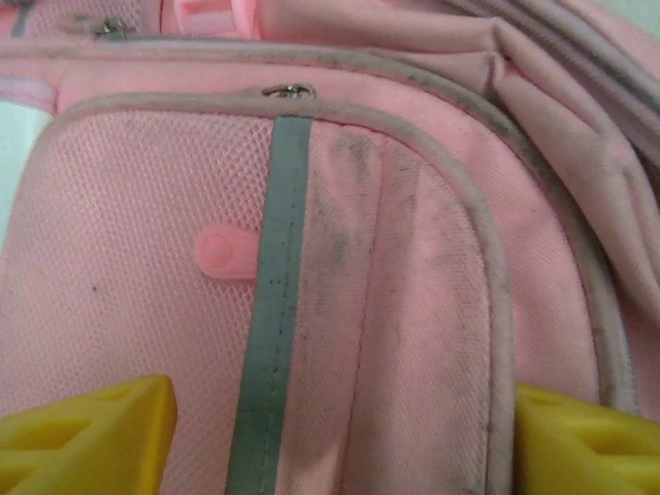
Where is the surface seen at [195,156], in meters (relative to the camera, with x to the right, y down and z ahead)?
(-0.034, -0.025, 0.106)

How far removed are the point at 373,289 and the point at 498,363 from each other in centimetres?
3.1

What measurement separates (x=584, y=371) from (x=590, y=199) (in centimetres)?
3.9

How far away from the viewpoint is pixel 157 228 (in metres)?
0.107

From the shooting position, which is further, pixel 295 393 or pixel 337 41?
pixel 337 41

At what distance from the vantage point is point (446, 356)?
0.086 metres

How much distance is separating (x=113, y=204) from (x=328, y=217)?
0.201ft

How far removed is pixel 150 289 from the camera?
4.17 inches

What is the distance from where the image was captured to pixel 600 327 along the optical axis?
9.2 cm

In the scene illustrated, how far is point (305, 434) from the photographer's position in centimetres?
9.4

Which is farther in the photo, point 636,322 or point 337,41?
point 337,41

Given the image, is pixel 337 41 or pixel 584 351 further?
pixel 337 41

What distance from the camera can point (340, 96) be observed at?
0.107 m

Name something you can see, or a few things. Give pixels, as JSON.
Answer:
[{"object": "mesh pocket", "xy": [156, 259]}]

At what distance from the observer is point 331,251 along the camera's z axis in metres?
0.095

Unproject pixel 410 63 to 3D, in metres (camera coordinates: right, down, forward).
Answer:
(0.024, -0.051, 0.110)

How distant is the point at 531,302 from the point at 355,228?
0.045 m

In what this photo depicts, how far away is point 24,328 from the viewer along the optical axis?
0.366 feet
